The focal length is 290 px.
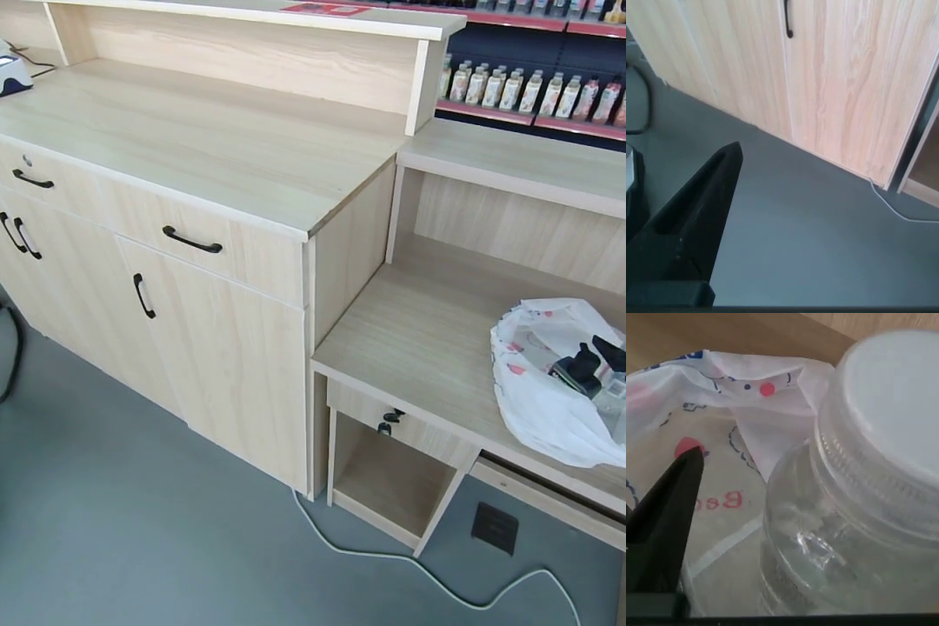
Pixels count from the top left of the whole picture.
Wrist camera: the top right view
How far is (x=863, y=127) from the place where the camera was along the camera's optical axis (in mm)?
933

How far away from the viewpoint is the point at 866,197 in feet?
3.791

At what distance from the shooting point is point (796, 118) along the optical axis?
3.620ft

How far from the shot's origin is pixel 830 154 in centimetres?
113.5

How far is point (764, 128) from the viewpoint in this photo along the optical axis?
1270 mm

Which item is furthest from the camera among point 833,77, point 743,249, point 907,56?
point 743,249

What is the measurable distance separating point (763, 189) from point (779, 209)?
0.113 meters

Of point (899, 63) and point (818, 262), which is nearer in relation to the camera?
point (899, 63)

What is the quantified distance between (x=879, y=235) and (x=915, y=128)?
0.442 m

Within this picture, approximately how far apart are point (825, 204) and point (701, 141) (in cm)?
62.6

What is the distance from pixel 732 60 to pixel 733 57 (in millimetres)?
12

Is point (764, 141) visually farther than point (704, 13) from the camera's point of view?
Yes

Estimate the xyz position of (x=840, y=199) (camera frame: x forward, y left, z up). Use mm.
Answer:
(1161, -240, -179)

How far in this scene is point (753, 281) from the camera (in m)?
1.006

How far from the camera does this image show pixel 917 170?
1066mm

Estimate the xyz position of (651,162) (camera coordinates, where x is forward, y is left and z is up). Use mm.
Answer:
(1297, 539, -25)

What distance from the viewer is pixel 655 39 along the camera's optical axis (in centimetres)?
126.0

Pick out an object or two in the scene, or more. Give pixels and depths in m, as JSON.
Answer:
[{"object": "grey floor", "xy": [806, 227], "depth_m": 1.102}]
